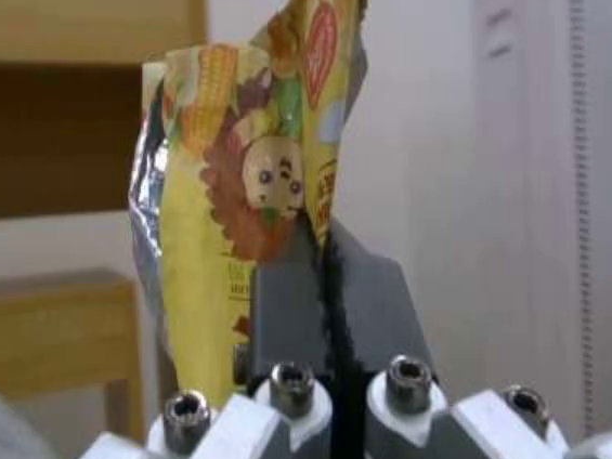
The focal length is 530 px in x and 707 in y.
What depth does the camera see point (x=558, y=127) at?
117.4 centimetres.
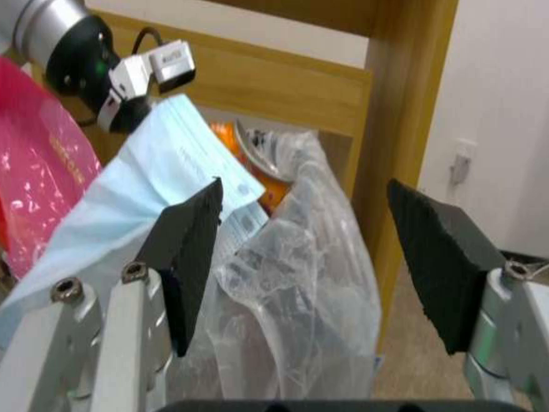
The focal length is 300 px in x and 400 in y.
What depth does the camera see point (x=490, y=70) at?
110.6 centimetres.
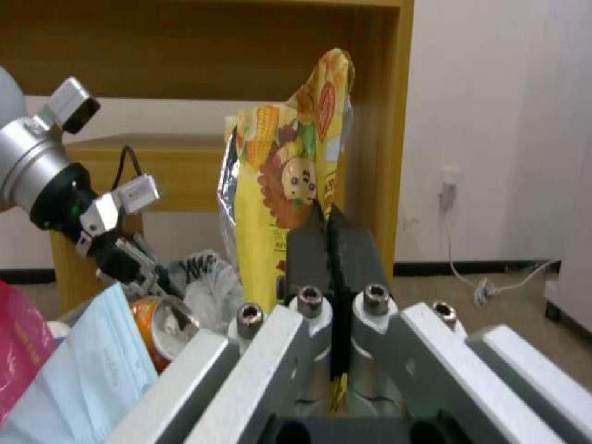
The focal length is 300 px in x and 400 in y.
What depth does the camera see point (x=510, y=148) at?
125.8 centimetres.
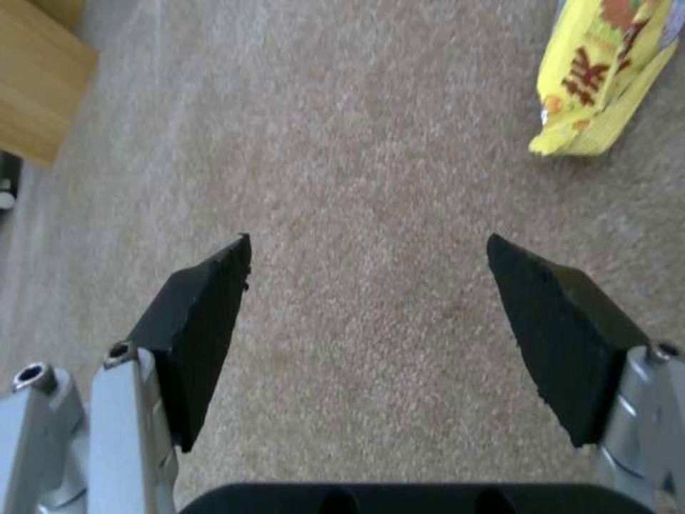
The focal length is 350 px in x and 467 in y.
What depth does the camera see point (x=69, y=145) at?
73.0 centimetres.
